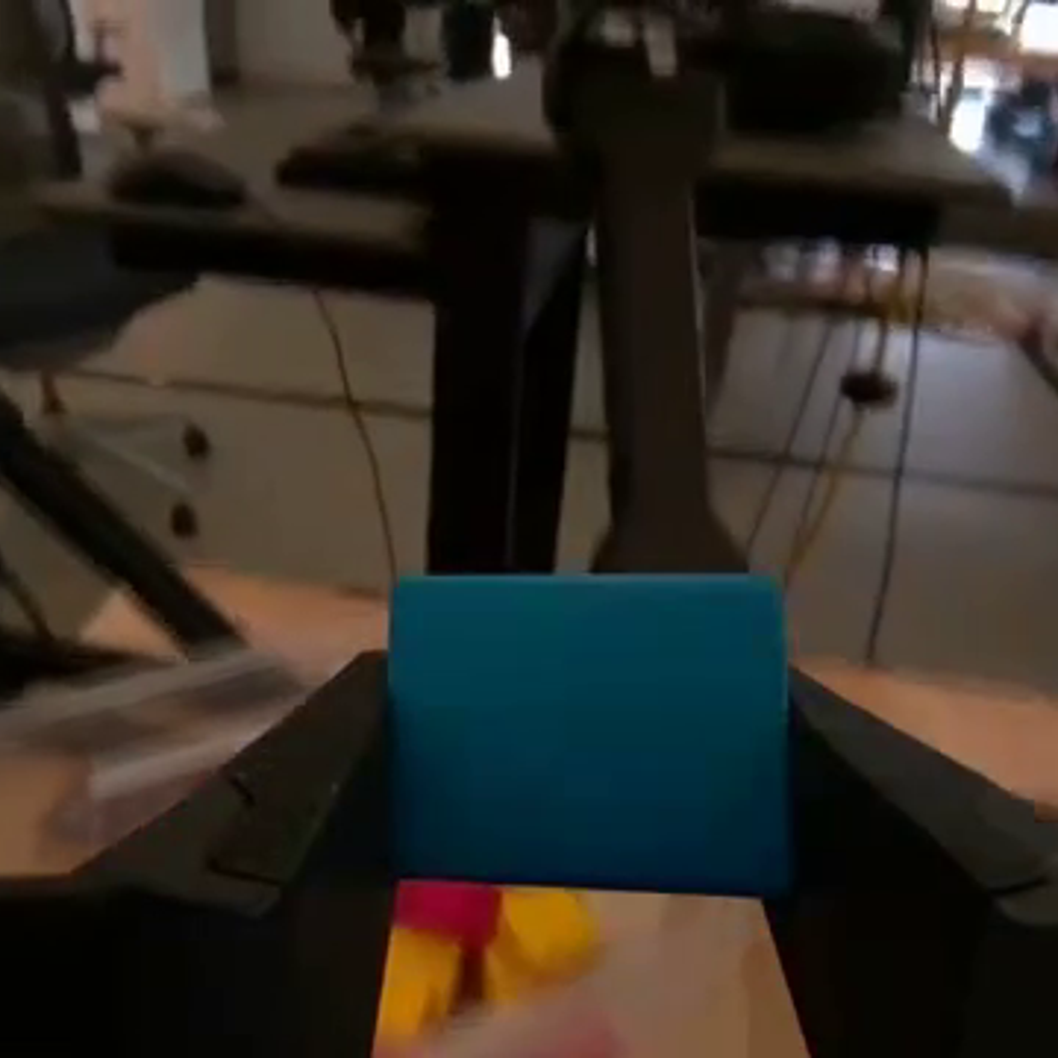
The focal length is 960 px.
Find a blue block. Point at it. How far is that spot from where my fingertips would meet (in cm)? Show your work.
Where the fingertips would meet: pixel (567, 695), depth ≈ 10.9 cm
Blue block: pixel (592, 700), depth ≈ 8.9 cm
Forward = object depth - fingertip depth = 8.9 - 10.9 = -2.0 cm
Right of the fingertips ≈ 0.0 cm
Down from the fingertips ≈ -0.3 cm
Straight-line distance = √(forward² + right² + down²) = √((-2.0)² + 0.0² + (-0.3)²) = 2.0 cm
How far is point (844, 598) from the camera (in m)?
1.887
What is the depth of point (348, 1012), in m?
0.079
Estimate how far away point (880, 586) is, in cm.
193.2
